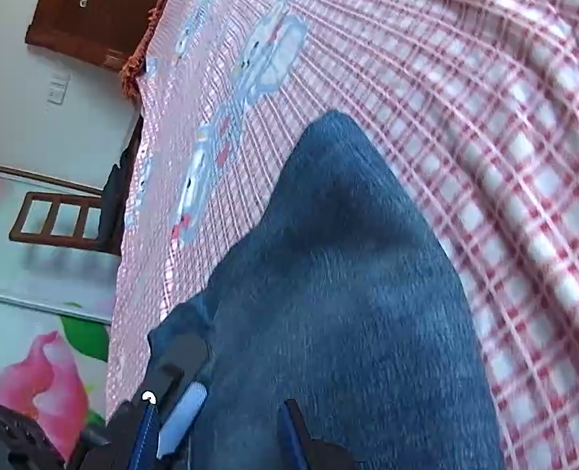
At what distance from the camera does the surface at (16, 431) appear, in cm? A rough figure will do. About 17 cm
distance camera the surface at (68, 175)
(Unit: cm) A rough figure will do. About 204 cm
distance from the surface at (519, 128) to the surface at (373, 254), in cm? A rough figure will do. About 7 cm
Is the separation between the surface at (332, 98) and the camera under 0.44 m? Yes
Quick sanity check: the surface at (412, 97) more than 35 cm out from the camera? No
